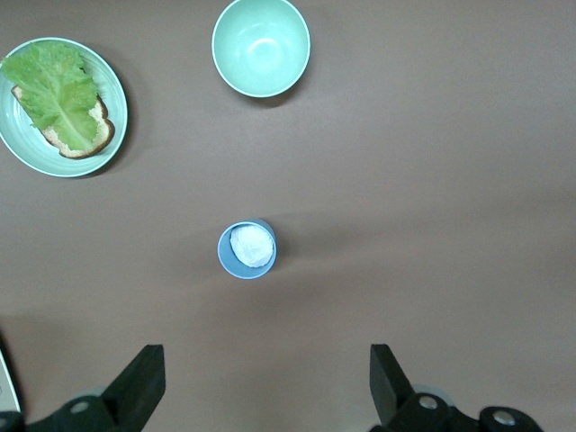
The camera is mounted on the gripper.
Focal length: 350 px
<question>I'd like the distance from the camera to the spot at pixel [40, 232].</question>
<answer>Approximately 56.3 cm.</answer>
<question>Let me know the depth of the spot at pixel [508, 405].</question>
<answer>Approximately 61.7 cm.</answer>
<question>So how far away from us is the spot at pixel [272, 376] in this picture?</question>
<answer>Approximately 60.8 cm.</answer>
